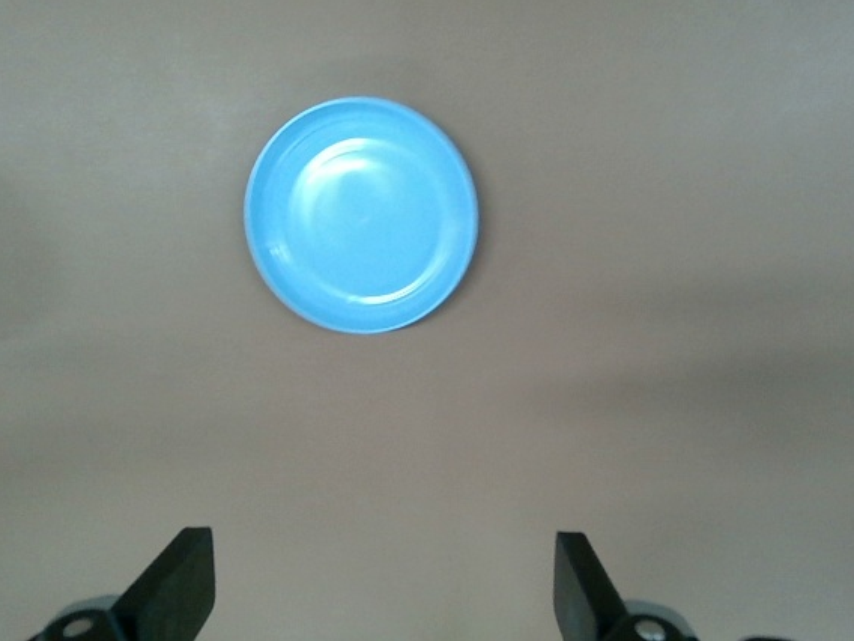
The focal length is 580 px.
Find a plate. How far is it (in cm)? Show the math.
Position in the image: (361, 200)
Edge pixels: (361, 98), (361, 333)
Size in the image = 333 − 98 = 235 px
Real size ≈ 20.1 cm
Distance from the camera = focal length × real size ÷ size in the image = 580 × 20.1 ÷ 235 = 49.6 cm
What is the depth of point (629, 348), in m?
0.533
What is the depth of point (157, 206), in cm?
53.2
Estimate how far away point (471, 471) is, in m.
0.575
